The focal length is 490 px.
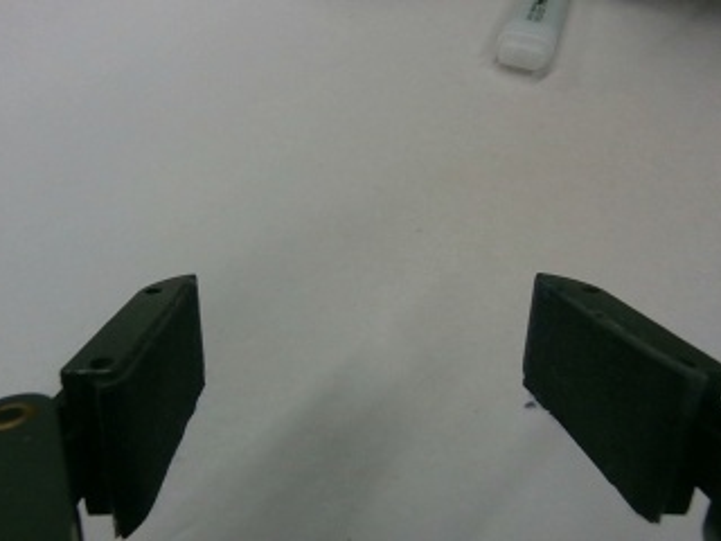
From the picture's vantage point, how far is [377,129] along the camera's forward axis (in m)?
0.212

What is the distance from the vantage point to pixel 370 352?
0.497 feet

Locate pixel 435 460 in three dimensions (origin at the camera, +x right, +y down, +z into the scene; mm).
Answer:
(20, 52, 134)

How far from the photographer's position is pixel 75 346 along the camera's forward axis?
0.480 ft

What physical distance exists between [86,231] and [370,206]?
4.15 inches

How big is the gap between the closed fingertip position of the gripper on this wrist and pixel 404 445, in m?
0.047

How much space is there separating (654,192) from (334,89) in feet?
0.460

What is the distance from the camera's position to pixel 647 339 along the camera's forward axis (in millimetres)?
75

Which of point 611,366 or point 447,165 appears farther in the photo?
point 447,165

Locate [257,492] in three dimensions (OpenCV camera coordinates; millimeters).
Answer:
(-27, 58, 126)

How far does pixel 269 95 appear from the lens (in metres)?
0.222

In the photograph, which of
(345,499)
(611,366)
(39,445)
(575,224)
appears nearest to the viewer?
(39,445)

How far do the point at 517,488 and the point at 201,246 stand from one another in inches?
4.89

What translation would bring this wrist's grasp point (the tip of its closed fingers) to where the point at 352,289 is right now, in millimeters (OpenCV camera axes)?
(-4, -1, 50)

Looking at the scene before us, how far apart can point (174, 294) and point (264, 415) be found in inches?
2.51

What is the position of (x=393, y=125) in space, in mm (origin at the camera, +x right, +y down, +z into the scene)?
(14, -63, 214)

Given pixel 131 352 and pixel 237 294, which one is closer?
pixel 131 352

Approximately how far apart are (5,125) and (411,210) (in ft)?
0.592

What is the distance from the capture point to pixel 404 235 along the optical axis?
179mm

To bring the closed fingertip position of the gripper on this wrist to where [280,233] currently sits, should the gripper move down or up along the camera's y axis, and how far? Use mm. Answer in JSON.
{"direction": "up", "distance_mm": 21}

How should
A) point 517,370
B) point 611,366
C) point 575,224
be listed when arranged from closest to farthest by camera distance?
point 611,366 → point 517,370 → point 575,224

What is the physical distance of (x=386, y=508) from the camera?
0.126m

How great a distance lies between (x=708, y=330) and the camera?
163 millimetres

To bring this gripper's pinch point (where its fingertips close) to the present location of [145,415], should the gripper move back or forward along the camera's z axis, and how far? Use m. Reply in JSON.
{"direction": "back", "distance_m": 0.044}

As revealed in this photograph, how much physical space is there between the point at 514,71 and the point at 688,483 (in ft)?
0.701

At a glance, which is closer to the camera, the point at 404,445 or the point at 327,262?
the point at 404,445

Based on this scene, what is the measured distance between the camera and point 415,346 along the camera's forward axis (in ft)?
0.504
